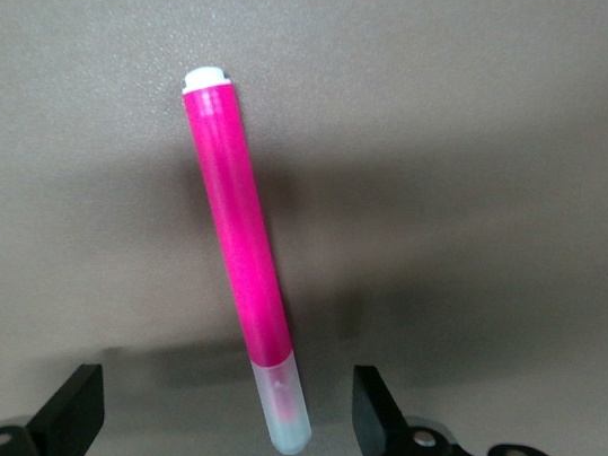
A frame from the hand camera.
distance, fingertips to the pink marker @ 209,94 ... 0.10 m
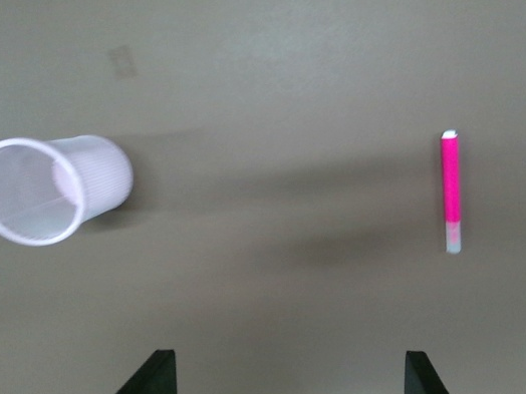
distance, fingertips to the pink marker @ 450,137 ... 0.31 m
